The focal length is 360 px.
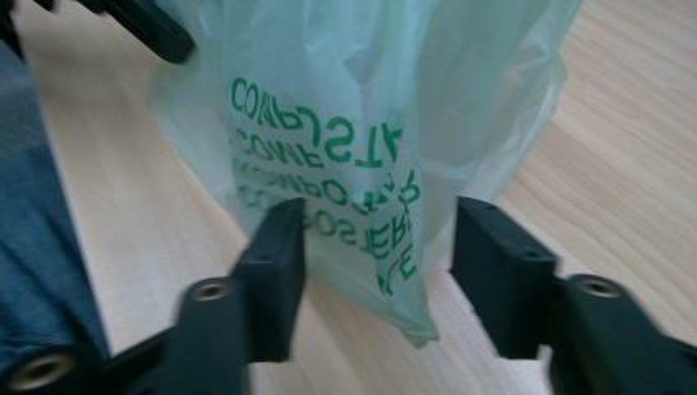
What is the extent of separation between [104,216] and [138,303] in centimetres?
5.6

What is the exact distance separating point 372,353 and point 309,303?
36mm

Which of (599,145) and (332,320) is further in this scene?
(599,145)

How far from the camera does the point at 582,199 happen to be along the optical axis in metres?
0.214

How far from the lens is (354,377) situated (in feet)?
0.494

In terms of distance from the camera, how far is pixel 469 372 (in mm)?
154

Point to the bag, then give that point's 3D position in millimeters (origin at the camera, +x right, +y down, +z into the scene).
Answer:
(387, 247), at (11, 13, 94)

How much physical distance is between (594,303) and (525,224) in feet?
0.495

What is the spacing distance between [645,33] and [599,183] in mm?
219

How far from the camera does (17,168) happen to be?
0.289 m

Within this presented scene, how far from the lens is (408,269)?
0.112 m

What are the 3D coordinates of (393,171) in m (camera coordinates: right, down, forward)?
(0.013, -0.007, 0.096)

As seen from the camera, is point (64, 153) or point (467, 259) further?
point (64, 153)

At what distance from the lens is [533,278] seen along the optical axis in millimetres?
72

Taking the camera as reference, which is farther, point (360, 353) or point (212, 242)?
point (212, 242)

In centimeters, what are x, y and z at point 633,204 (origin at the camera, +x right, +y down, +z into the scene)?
(17.4, 0.4, 21.4)

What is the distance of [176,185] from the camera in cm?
20.0

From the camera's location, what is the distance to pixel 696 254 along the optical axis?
19.8 centimetres
